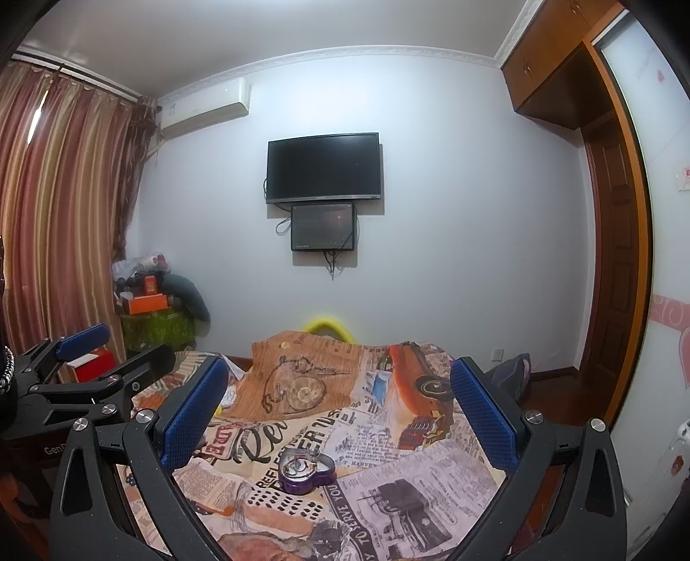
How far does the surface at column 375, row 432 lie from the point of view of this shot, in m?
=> 0.522m
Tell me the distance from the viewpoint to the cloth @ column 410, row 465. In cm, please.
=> 40.9cm
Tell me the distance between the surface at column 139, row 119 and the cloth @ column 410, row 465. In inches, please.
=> 111.1in
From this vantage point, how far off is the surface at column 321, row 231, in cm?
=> 160.5cm
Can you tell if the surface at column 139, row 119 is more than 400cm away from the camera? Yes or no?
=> No
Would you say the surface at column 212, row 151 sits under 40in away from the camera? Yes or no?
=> No
